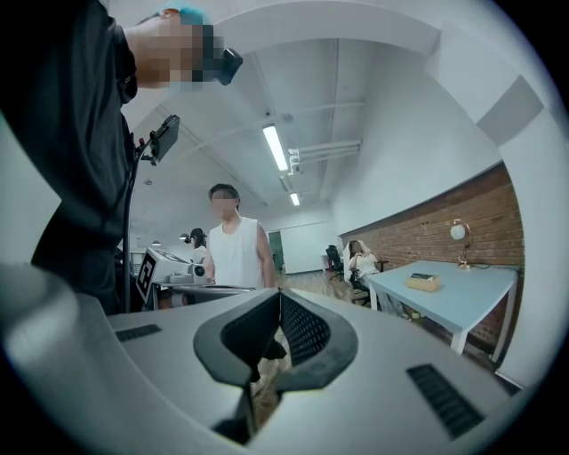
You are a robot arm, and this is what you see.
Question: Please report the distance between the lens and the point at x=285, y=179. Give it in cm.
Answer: 323.1 cm

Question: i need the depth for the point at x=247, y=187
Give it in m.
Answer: 4.096 m

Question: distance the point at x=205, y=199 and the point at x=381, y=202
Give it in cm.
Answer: 490.3 cm

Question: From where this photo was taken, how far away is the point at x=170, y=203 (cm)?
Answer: 387.1 cm

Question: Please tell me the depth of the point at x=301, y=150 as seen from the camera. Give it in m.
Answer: 2.200 m

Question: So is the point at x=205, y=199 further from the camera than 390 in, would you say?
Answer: no

